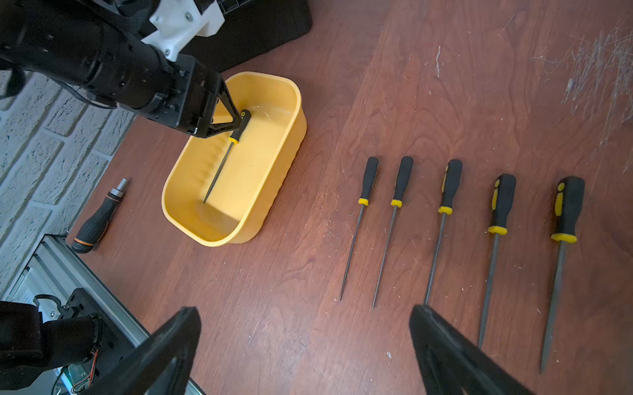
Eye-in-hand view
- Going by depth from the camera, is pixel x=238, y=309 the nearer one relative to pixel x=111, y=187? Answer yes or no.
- yes
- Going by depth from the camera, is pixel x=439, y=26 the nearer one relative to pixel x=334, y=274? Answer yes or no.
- no
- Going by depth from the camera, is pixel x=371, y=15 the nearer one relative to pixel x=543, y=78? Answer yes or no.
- no
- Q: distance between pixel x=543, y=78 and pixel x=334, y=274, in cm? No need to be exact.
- roughly 34cm
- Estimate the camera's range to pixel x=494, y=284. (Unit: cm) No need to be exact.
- Looks like 23cm.
